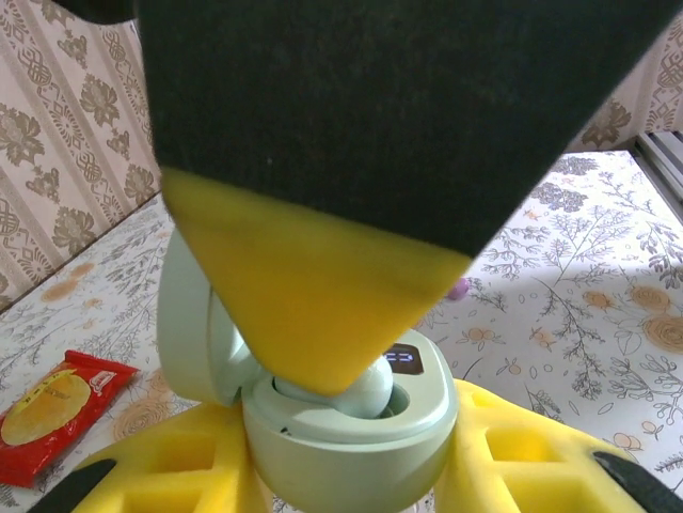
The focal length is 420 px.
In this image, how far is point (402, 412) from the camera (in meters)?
0.070

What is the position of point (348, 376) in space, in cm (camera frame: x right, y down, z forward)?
(0.0, 1.7, 5.9)

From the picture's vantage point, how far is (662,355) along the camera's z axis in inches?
11.31

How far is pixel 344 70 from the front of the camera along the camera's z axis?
37mm

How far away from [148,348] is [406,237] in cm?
39.6

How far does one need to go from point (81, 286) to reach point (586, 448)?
1.795 ft

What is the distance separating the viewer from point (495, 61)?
35 millimetres

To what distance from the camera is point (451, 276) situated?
40mm

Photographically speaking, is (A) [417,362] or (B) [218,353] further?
(A) [417,362]

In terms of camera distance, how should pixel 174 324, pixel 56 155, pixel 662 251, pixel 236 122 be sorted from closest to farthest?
1. pixel 236 122
2. pixel 174 324
3. pixel 662 251
4. pixel 56 155

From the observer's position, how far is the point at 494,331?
329 mm

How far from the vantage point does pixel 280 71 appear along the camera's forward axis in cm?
3.8

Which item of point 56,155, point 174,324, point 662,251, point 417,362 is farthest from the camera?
point 56,155

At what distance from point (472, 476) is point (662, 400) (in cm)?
27.6

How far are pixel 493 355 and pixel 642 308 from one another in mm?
129

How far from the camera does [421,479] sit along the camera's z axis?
0.225 feet

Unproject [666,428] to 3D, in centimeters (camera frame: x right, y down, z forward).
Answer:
(19.2, 10.2, 24.6)

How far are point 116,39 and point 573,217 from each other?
68.7 centimetres

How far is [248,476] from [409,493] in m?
0.027

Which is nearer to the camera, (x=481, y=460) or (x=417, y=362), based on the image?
(x=481, y=460)

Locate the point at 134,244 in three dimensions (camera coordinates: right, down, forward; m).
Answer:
(-0.283, -0.017, 0.557)

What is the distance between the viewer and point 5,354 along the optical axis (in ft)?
1.331

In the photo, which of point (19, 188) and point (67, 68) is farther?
point (67, 68)
